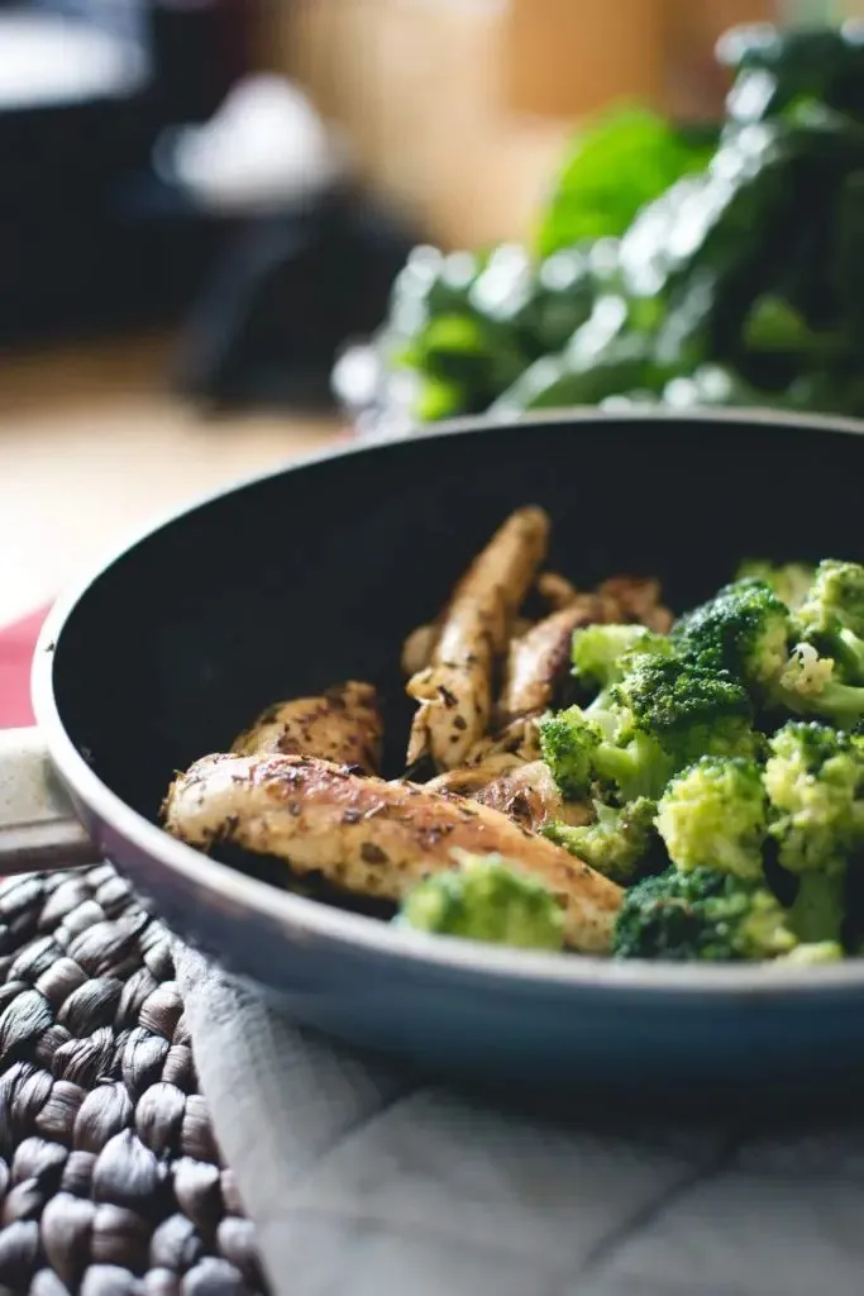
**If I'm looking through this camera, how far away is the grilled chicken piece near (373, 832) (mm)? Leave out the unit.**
482

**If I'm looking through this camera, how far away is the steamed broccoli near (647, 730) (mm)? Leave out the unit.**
529

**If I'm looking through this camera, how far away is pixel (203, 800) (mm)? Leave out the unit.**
492

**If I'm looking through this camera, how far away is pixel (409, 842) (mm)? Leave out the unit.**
480

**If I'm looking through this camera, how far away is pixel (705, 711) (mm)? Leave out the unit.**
520

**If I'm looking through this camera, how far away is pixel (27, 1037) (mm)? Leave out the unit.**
518

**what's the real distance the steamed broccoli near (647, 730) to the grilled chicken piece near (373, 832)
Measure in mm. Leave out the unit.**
82

